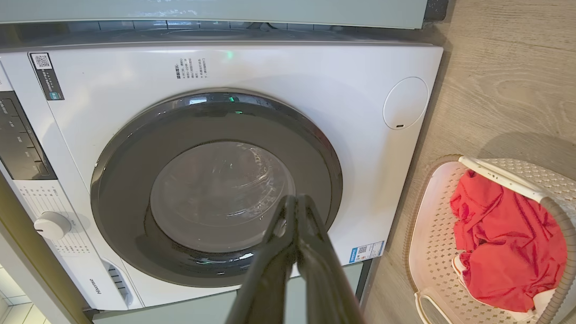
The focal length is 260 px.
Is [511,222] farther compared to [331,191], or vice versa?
[331,191]

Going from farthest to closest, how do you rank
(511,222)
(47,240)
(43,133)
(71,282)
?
(71,282) → (47,240) → (43,133) → (511,222)

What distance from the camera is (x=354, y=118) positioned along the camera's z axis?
0.529 metres

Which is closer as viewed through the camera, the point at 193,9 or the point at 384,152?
the point at 193,9

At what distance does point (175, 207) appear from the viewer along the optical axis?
1.808 ft

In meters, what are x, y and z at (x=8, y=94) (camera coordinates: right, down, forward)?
(-0.421, -0.102, 0.379)

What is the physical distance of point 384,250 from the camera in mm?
835

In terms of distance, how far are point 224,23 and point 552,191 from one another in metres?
0.511

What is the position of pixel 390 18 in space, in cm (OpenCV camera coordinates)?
(18.5, -26.0, 46.3)

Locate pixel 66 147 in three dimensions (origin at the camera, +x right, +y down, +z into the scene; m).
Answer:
(-0.366, -0.025, 0.428)

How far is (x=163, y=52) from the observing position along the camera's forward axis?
1.307 ft

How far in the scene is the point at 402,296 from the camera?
0.772 m

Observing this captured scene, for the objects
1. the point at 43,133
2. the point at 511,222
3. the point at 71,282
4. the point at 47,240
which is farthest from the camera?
the point at 71,282

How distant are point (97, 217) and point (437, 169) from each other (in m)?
0.587

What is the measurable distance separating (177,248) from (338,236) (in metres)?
0.396

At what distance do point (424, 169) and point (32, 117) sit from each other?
2.527 feet

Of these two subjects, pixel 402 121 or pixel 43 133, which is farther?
pixel 402 121

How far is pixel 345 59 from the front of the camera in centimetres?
46.9

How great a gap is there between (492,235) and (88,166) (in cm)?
67.6

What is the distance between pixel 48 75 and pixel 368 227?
73.3cm

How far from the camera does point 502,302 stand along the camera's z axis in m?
0.392

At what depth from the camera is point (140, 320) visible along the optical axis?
26.51 inches

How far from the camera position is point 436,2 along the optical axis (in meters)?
0.474
